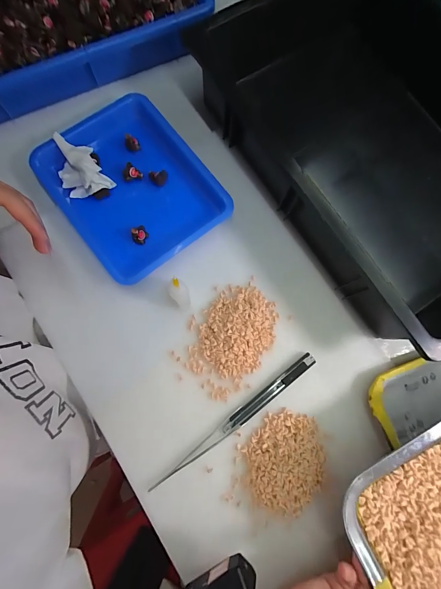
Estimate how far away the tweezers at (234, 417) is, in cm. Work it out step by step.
Opposite edges: (150, 491), (310, 354)
Real span across the view: about 24.4 cm
Span in the image = sqrt((310 - 150)^2 + (491 - 354)^2) = 211 px
Focal length: about 290 px
Depth = focal length * real span / span in the image = 290 * 24.4 / 211 = 33.5 cm
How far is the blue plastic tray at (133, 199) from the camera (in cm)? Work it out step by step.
Opposite edges: (82, 120), (182, 249)
Real span across the view: about 21.1 cm
Span in the image = sqrt((182 - 82)^2 + (249 - 120)^2) = 163 px
Depth = focal length * real span / span in the image = 290 * 21.1 / 163 = 37.5 cm
